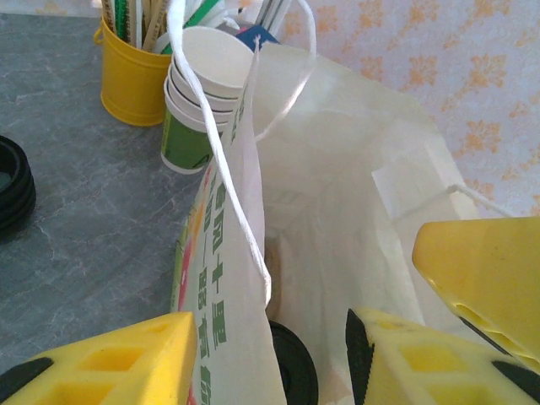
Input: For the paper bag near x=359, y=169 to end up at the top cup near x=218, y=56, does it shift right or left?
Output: Left.
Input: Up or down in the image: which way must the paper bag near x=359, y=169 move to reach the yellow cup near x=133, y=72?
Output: Up.
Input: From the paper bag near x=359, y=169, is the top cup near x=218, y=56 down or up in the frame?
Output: Up.
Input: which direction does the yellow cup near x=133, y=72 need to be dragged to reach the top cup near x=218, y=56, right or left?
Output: Right.
